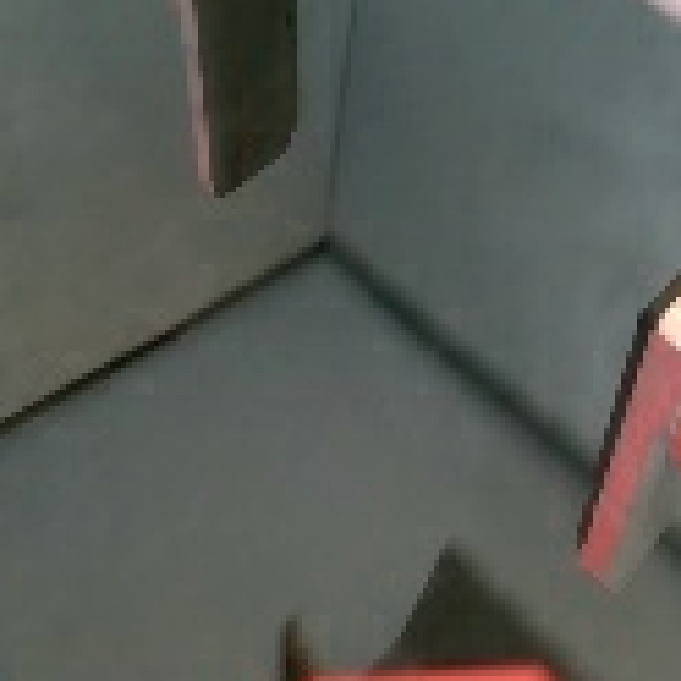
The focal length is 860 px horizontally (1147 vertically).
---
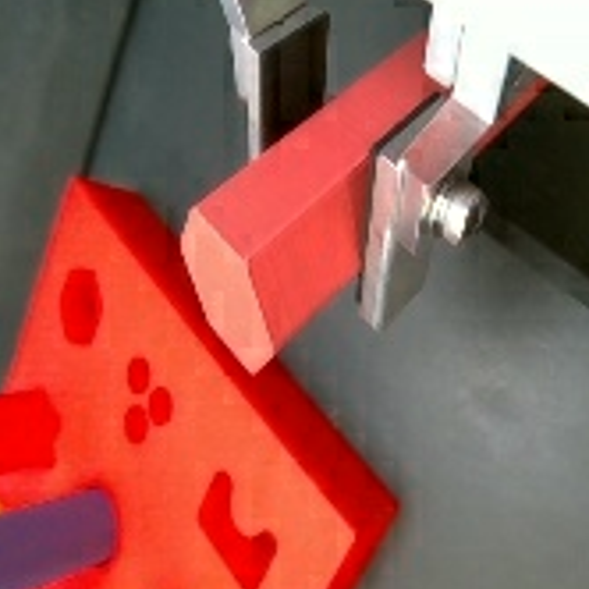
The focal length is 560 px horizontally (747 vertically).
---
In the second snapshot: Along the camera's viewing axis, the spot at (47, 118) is 15.0 inches out.
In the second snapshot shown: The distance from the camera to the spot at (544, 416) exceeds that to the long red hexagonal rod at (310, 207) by 4.3 inches.
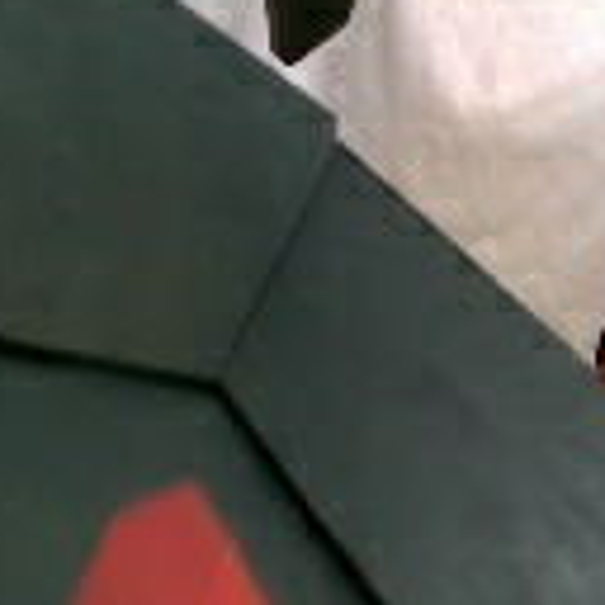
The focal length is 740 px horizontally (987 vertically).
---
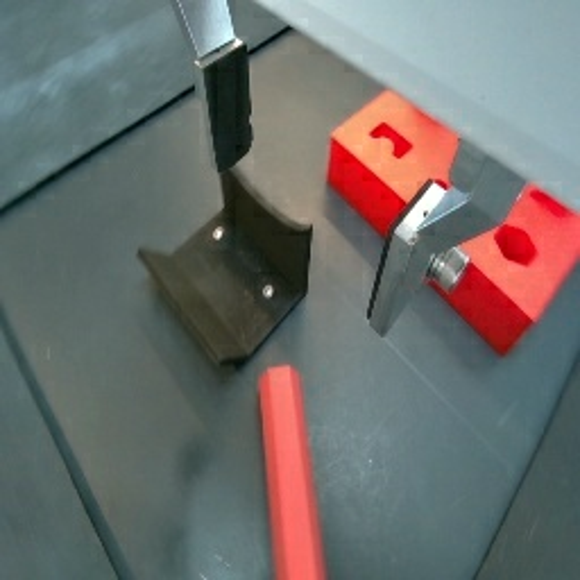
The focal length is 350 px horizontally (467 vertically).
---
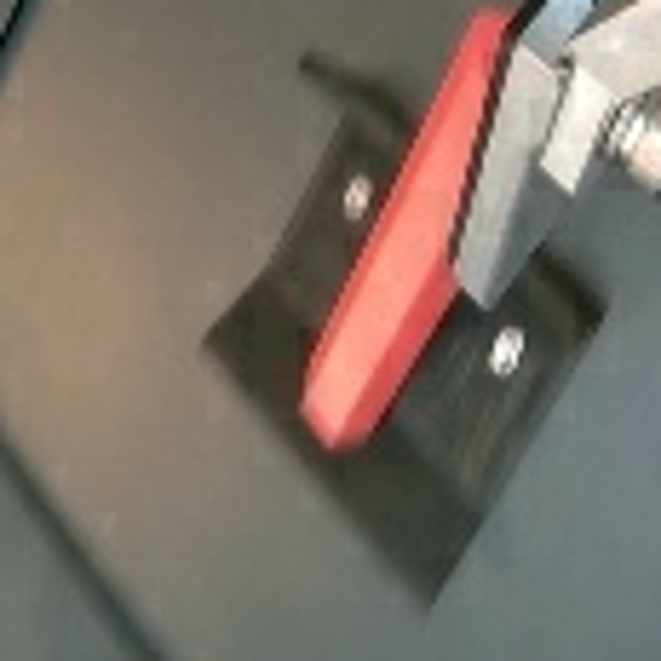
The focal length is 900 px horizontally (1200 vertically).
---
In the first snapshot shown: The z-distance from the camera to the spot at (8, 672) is 14.2 inches.
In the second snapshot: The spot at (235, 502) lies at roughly 10.2 inches from the camera.
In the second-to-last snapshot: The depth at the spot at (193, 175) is 16.5 inches.
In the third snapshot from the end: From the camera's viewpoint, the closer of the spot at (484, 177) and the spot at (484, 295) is the spot at (484, 295).
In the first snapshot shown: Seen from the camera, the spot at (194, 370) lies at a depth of 19.6 inches.
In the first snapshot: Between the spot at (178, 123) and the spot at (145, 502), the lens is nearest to the spot at (145, 502).
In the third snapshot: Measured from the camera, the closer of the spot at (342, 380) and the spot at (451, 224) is the spot at (342, 380).
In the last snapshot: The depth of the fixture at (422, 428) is 14.9 inches.
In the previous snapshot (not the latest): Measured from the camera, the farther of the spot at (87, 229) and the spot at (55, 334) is the spot at (87, 229).
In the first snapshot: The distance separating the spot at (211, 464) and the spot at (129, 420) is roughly 2.0 inches.
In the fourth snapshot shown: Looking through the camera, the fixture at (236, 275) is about 13.7 inches away.
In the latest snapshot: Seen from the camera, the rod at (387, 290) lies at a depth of 12.2 inches.
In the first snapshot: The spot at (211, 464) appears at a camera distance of 17.8 inches.
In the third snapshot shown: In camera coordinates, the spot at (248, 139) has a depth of 22.7 inches.
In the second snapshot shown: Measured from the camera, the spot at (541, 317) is 9.4 inches away.
